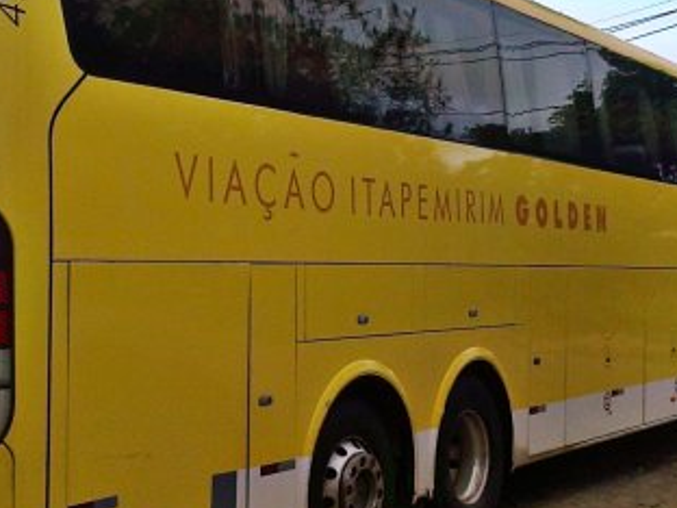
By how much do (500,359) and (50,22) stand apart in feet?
14.8

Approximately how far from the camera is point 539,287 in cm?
894

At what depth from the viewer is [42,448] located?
464 cm

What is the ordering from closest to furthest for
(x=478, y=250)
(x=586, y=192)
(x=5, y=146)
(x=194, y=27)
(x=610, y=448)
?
(x=5, y=146), (x=194, y=27), (x=478, y=250), (x=586, y=192), (x=610, y=448)

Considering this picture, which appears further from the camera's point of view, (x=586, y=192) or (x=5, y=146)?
(x=586, y=192)

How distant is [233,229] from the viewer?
5788mm

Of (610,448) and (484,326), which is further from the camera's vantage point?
(610,448)

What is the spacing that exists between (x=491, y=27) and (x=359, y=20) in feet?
6.14

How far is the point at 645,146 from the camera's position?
1100 cm

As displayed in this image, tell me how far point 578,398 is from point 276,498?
4.10 m

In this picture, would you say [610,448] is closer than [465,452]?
No

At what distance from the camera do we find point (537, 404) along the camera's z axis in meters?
8.88

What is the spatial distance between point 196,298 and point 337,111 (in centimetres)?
167

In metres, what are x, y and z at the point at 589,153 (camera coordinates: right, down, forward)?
(2.00, -0.82, 9.87)

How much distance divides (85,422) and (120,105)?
1.36 m

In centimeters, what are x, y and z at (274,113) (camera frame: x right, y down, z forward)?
(-33, -72, 617)

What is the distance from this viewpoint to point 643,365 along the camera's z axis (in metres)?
10.7

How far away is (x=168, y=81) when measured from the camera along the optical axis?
546 cm

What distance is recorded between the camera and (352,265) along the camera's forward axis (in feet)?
22.1

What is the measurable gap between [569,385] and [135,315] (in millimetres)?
5004

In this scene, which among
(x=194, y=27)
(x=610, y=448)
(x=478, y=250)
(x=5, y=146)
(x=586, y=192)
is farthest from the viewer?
(x=610, y=448)

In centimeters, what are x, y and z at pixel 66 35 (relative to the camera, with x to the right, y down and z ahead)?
(-113, -91, 489)

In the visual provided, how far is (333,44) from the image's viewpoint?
6.76 meters
